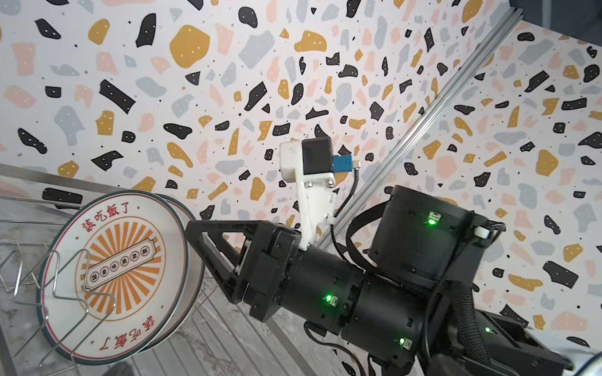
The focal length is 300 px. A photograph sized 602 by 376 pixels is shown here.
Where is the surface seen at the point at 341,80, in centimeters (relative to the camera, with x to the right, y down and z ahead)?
(8.8, -22.1, 69.4)

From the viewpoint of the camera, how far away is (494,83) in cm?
86.8

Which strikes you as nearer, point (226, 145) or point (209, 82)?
point (209, 82)

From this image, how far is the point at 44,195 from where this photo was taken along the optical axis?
46.4 cm

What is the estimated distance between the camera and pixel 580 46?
800 millimetres

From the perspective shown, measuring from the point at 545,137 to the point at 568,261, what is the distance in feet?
0.919

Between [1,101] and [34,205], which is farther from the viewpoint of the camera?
[34,205]

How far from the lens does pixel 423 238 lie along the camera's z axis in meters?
0.210

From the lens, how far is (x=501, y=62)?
873 millimetres

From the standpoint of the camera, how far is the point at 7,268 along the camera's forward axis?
327 millimetres

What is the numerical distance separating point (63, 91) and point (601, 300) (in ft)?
3.344

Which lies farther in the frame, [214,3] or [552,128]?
[552,128]

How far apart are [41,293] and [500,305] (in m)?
0.855

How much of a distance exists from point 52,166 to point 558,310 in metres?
0.994

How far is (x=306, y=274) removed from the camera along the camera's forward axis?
0.232m

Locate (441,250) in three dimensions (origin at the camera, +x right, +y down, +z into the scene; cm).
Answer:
(9.5, 4.1, 21.0)

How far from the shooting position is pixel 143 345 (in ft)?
0.899
